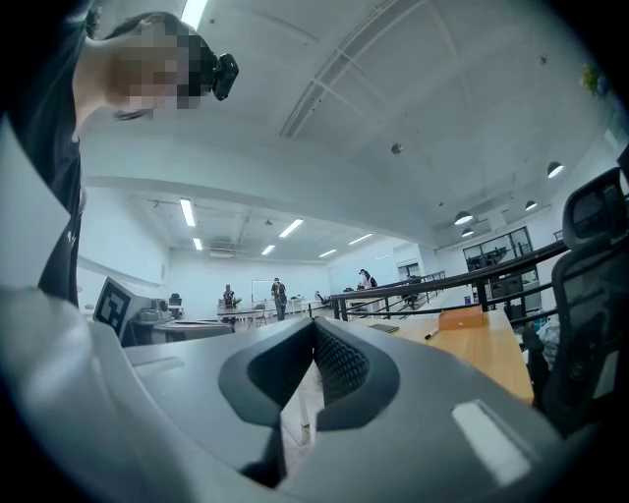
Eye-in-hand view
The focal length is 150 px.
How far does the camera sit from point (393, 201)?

3.71 metres

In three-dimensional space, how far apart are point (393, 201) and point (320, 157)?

2.43 metres

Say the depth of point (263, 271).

6.45 metres

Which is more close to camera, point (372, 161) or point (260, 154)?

Point (260, 154)

